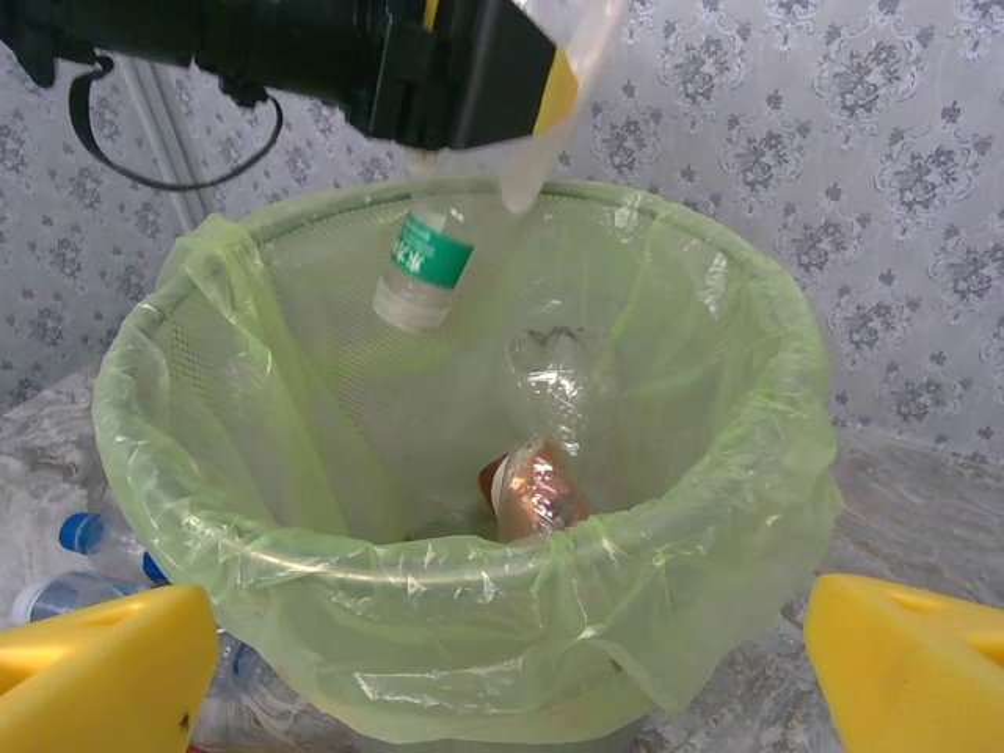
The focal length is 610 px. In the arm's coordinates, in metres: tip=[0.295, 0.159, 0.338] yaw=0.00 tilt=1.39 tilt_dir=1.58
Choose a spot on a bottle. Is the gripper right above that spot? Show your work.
Bottle: pixel (424, 259)
Where the gripper would land: (522, 736)
Offset right in the picture: about -0.044 m
Offset up in the picture: about 0.234 m
Picture right, in the arm's axes = (cos(yaw), sin(yaw)) = (cos(0.00), sin(0.00)) = (1.000, 0.000)
Picture up, in the arm's axes = (-sin(yaw), cos(yaw)) = (0.000, 1.000)
Move = offset right * picture right + offset up * picture up = -0.044 * (1.000, 0.000) + 0.234 * (0.000, 1.000) = (-0.044, 0.234) m
Goal = tip + move = (0.295, 0.159) + (-0.044, 0.234) = (0.251, 0.393) m
Length of the move = sqrt((-0.044)^2 + 0.234^2) = 0.238 m
Lined up (within 0.02 m)? 0.238 >= 0.02, so no
